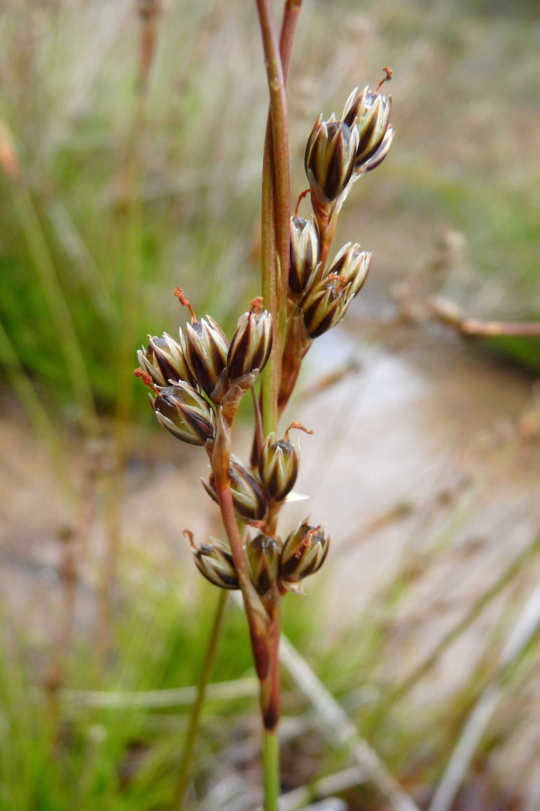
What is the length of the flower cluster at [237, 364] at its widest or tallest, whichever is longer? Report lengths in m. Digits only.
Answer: 0.029
